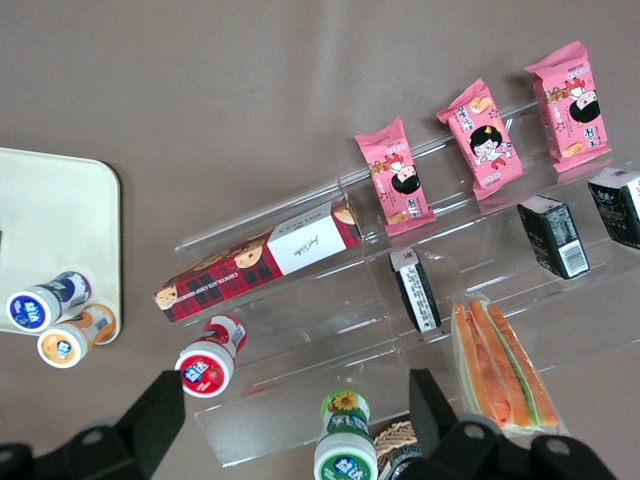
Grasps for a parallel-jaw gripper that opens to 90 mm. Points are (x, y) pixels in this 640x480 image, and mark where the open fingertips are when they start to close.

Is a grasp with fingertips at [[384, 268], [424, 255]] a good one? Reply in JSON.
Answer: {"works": true}

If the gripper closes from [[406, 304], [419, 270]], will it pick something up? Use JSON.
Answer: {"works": false, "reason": "too_narrow"}

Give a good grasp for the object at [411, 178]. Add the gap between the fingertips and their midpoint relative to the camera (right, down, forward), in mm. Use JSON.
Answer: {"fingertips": [[368, 261], [433, 239]], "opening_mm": 70, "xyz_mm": [78, 10, 397]}

